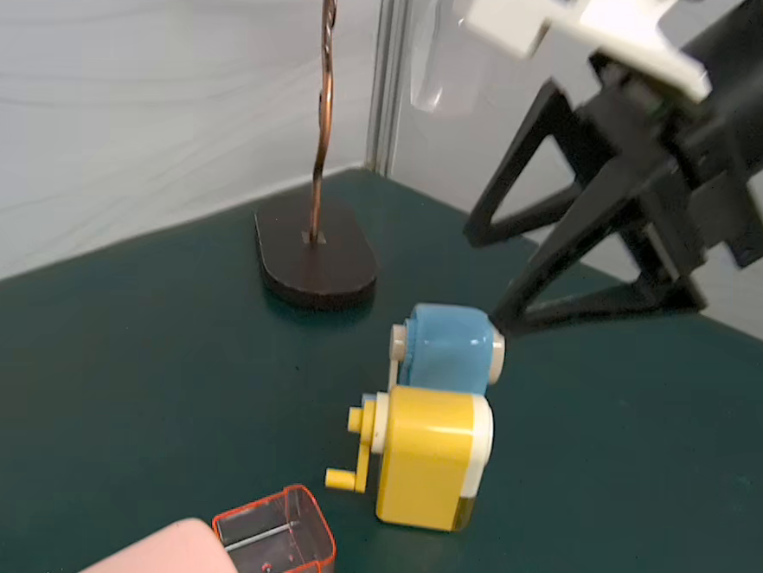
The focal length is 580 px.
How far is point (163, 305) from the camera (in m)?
0.542
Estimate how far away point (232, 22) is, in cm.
63.2
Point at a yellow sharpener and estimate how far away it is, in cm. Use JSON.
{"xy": [425, 431], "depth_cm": 32.9}
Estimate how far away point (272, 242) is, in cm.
61.8
